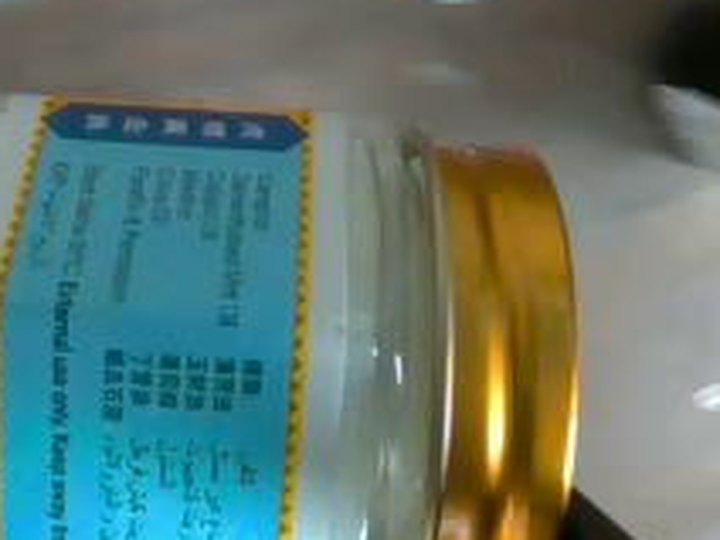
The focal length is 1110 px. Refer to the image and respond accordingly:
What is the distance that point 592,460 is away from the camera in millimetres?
310

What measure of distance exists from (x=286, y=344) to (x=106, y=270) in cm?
1.4

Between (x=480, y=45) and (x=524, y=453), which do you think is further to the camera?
(x=480, y=45)

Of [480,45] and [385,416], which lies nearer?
[385,416]

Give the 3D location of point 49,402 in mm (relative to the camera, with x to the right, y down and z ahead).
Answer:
(-22, 9, 76)

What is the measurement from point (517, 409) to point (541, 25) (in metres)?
0.19

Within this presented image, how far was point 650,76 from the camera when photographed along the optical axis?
27.3 cm

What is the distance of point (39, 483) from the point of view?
7.8 cm

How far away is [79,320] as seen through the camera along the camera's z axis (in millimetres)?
75

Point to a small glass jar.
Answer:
(232, 392)

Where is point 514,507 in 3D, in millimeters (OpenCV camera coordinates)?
(11, 17, 83)

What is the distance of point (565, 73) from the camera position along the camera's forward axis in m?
0.27

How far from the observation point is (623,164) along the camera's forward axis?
0.28 m

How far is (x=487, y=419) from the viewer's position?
0.08m

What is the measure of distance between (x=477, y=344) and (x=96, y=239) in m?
0.03

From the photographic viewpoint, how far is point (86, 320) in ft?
0.25

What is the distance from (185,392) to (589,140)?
0.699ft
